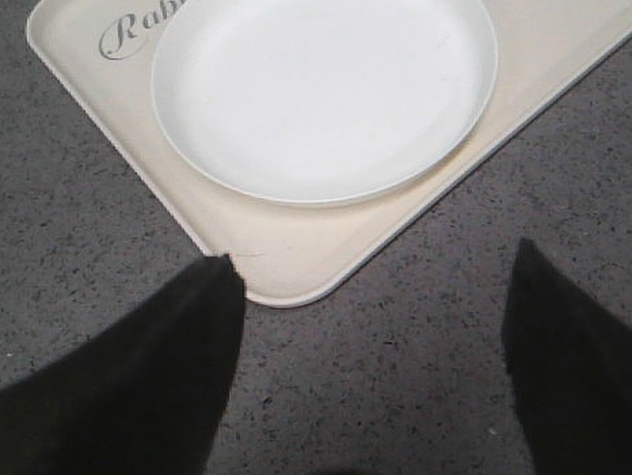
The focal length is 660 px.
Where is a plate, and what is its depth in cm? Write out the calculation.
Location: (328, 67)
Endpoints: (152, 71), (495, 71)
Span in pixels = 495 - 152 = 343 px
Physical span ≈ 18.2 cm
Depth = focal length × physical span / span in pixels = 660 × 18.2 / 343 = 35.0 cm
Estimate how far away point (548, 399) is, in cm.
9.9
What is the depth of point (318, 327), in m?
0.29
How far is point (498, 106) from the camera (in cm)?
35.1
